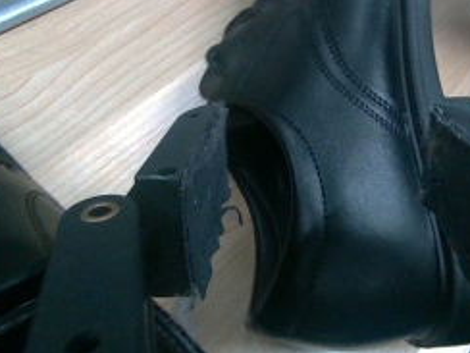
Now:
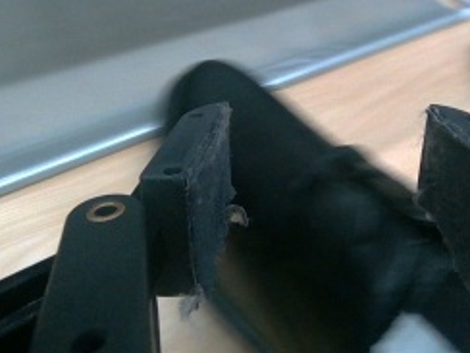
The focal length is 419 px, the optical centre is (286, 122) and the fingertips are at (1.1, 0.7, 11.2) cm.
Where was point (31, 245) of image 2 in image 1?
out of view
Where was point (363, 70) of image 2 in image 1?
[104, 0]
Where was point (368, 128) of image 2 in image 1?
[104, 83]
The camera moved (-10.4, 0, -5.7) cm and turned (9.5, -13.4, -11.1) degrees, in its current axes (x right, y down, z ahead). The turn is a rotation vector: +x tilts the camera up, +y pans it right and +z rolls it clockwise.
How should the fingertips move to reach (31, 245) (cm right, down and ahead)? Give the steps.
In image 1: out of view, so can't triangulate
Depth by eye ~ 22.2 cm
Right of the camera ~ -13.7 cm
Down from the camera ~ 6.6 cm
From the fingertips = (right, down, depth) - fingertips = (-13.7, 6.6, 22.2) - (1.1, 0.7, 11.2) = (-14.8, 5.9, 11.0) cm
Between the fingers? no
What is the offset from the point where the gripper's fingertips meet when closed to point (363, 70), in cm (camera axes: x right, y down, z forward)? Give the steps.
In image 1: (104, 0)
Lens distortion: small
Without the rotation = (104, 0) rotated by (-9.5, 13.4, 11.1) degrees = (233, 57)
Parallax in x = 233 - 363 = -130 px
Pixels from centre = 233 - 286 = -53 px
Depth = (focal length * move right - pixels from centre * move ahead) / parallax = (419 * (-10.4) - (-53) * (-5.7)) / (-130) = (-4357.6 - 302.1) / (-130) = -4659.7 / (-130) = 35.8 cm
Right of the camera = (x - centre x) * depth / focal length = (363 - 286) * 35.8 / 419 = 6.6 cm
Down from the camera = (y - centre y) * depth / focal length = (70 - 122) * 35.8 / 419 = -4.4 cm
From the fingertips = (right, down, depth) - fingertips = (6.6, -4.4, 35.8) - (1.1, 0.7, 11.2) = (5.5, -5.1, 24.6) cm
Between the fingers? no
